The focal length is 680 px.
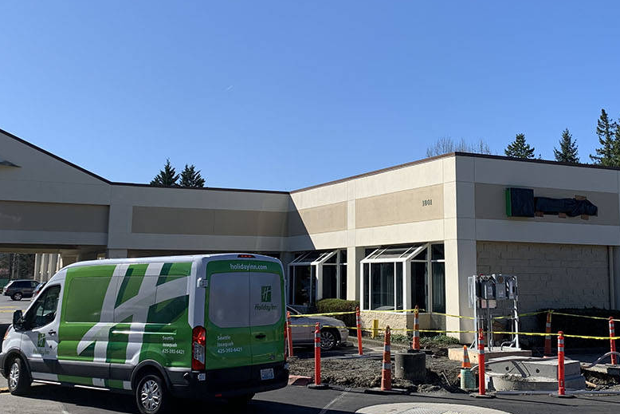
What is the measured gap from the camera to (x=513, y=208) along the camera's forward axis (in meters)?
22.2

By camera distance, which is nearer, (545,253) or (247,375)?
(247,375)

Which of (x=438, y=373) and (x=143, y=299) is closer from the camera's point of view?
(x=143, y=299)

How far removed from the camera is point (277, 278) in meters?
11.7

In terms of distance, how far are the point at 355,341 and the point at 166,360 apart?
13219 mm

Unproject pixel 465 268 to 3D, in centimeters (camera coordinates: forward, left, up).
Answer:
(2175, -508, -200)

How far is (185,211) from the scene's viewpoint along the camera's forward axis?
30724mm

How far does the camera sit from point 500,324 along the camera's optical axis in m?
21.3

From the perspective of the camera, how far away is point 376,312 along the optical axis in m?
24.8

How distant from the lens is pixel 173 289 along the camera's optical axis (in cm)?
1078

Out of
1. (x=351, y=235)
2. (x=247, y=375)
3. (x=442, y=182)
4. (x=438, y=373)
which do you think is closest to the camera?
(x=247, y=375)

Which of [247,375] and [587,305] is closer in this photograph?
[247,375]

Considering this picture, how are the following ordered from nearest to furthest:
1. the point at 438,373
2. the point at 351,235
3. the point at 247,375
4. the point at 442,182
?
the point at 247,375
the point at 438,373
the point at 442,182
the point at 351,235

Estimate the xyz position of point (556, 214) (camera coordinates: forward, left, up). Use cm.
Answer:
(2314, -864, -26)

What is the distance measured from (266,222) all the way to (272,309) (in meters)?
20.9

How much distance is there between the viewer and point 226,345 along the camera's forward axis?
34.8 ft

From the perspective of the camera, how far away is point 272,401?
1242 centimetres

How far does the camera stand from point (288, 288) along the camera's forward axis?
3139cm

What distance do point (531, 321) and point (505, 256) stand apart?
2317 mm

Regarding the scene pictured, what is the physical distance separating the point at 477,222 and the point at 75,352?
14.0 m

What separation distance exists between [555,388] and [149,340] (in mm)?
8295

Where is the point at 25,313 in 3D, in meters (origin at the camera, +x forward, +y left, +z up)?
(13.22, 5.32, -2.00)

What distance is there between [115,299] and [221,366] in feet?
7.86
